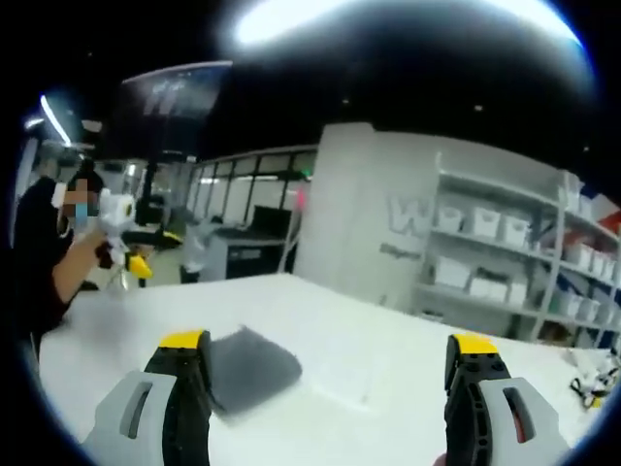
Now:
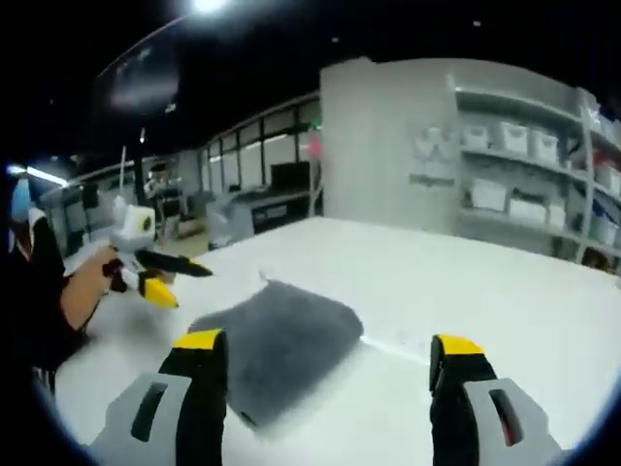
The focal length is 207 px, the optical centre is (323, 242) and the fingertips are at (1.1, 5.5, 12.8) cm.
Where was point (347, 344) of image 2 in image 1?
[288, 381]
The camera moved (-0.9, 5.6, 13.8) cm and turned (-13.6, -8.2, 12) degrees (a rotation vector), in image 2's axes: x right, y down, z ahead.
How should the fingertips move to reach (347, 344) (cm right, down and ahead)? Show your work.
Same point in image 1: (288, 381)
Lens distortion: too large to triangulate
Estimated depth ~ 25.0 cm
Right of the camera ~ 3.3 cm
Down from the camera ~ 13.5 cm
From the fingertips = (right, down, depth) - fingertips = (3.3, 13.5, 25.0) - (1.1, 5.5, 12.8) = (2.2, 8.0, 12.2) cm
Is that point where the fingertips would close? no
